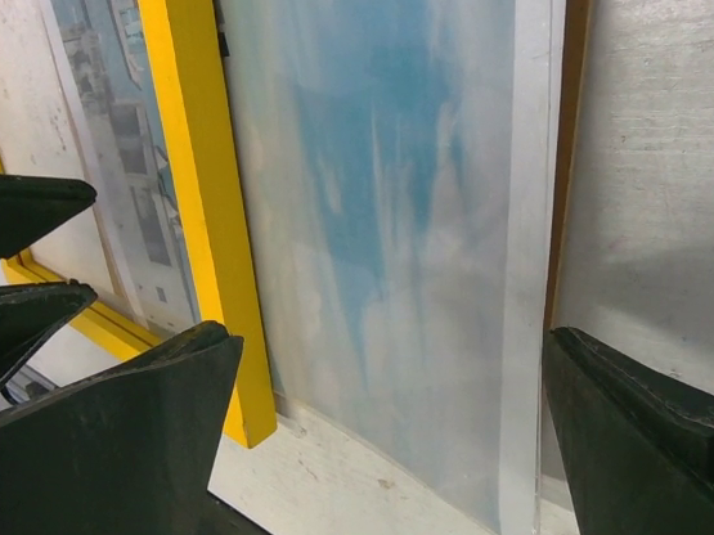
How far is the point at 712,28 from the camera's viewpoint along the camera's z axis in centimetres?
11.6

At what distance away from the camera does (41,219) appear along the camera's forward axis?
11.66 inches

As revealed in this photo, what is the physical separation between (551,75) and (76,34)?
0.258 m

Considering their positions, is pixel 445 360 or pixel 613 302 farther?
pixel 445 360

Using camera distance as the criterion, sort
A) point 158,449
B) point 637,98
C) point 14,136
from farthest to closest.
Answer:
point 14,136, point 637,98, point 158,449

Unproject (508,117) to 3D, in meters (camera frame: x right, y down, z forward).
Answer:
(0.043, -0.042, 0.153)

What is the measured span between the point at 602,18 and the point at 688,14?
1.9cm

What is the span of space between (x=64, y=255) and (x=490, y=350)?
35.4 centimetres

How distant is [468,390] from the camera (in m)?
0.203

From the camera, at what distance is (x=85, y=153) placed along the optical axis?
340 millimetres

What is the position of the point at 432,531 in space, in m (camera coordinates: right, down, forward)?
(0.035, 0.120, 0.252)

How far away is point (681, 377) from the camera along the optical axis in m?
0.148

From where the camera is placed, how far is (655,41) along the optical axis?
0.408 ft

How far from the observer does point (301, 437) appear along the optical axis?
11.75 inches

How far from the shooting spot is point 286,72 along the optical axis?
205 mm

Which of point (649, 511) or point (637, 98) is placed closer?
point (649, 511)

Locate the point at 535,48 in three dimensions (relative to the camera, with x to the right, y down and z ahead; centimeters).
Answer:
(4.6, -5.7, 14.1)

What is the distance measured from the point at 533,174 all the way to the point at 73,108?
11.10 inches

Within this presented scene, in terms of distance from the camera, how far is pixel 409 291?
0.671 ft

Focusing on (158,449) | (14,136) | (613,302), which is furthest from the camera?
(14,136)

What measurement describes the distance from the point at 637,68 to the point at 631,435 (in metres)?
0.088

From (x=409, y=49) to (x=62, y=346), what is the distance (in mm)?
470

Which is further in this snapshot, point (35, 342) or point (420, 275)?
point (35, 342)
